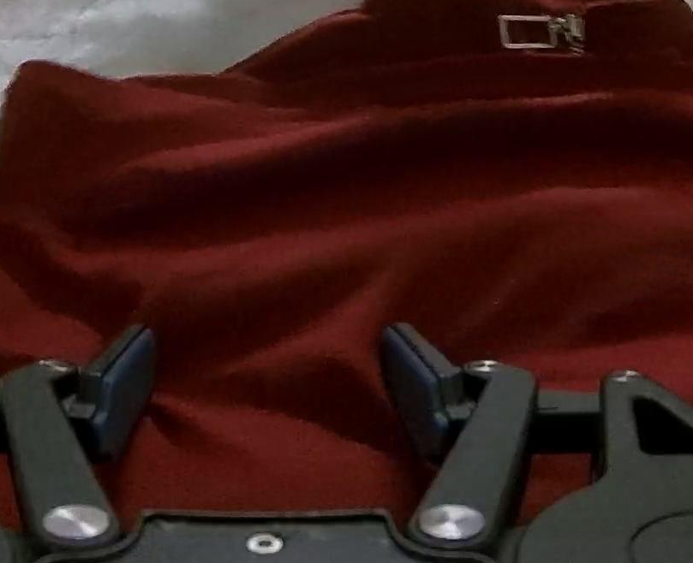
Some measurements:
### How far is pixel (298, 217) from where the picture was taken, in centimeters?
19.1

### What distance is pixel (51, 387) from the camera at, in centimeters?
9.4

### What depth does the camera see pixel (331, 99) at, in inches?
8.9

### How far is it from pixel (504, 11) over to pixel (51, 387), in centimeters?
22.7

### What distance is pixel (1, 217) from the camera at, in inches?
6.7

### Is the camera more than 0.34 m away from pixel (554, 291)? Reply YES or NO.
NO

